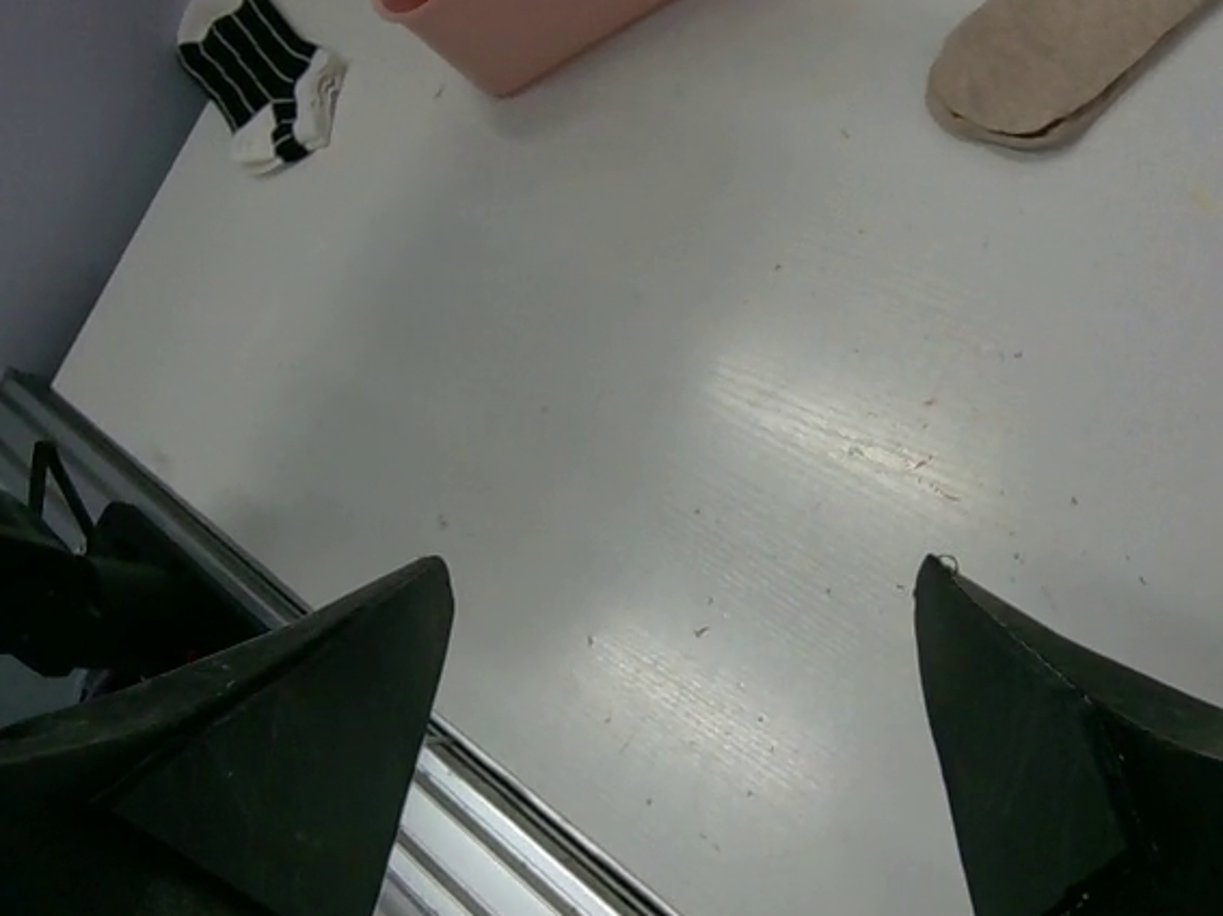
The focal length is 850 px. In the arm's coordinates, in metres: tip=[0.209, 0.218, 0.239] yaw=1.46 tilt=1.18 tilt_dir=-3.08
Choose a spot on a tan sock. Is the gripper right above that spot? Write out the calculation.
Tan sock: at (1029, 70)
Spot straight below the gripper: (921, 655)
Gap right in the picture ≈ 0.067 m
Gap up in the picture ≈ 0.255 m
Picture right, in the arm's axes = (cos(yaw), sin(yaw)) = (cos(1.46), sin(1.46)) = (0.111, 0.994)
Picture up, in the arm's axes = (-sin(yaw), cos(yaw)) = (-0.994, 0.111)
Move = gap right · picture right + gap up · picture up = 0.067 · (0.111, 0.994) + 0.255 · (-0.994, 0.111) = (-0.246, 0.095) m
Goal = tip + move = (0.209, 0.218) + (-0.246, 0.095) = (-0.037, 0.313) m
Length of the move = √((-0.246)² + 0.095²) = 0.264 m
Lined up (within 0.02 m)? 0.264 ≥ 0.02, so no
